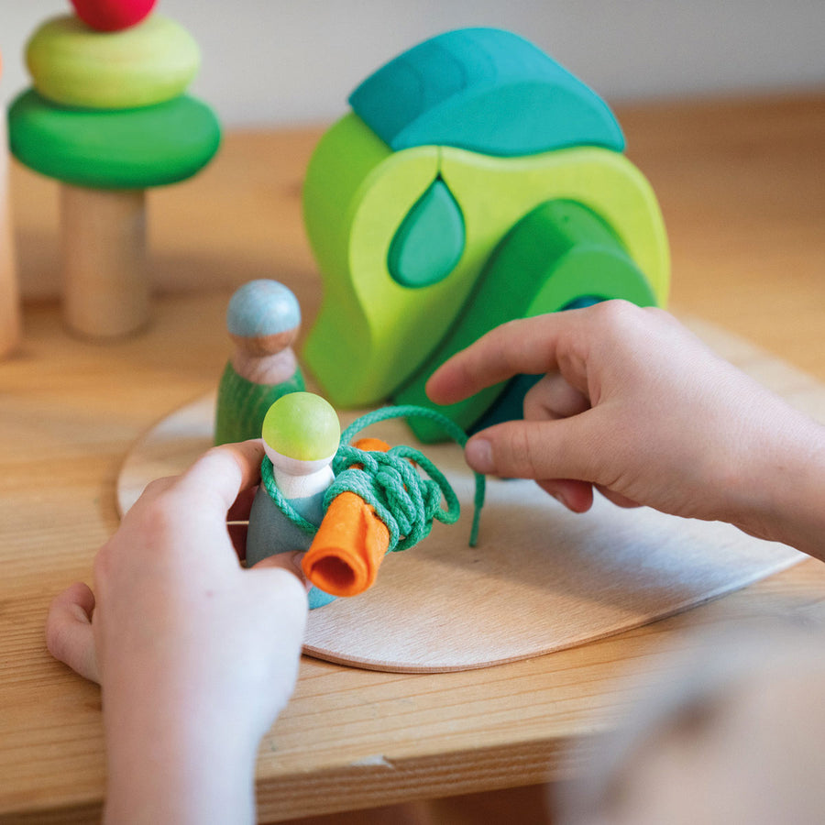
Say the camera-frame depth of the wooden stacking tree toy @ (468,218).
~531 millimeters
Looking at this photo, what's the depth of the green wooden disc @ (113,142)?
~550 millimeters
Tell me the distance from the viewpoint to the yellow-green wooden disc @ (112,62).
~550 millimeters
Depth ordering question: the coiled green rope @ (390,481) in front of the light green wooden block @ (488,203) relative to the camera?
yes
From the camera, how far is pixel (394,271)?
~532 millimeters
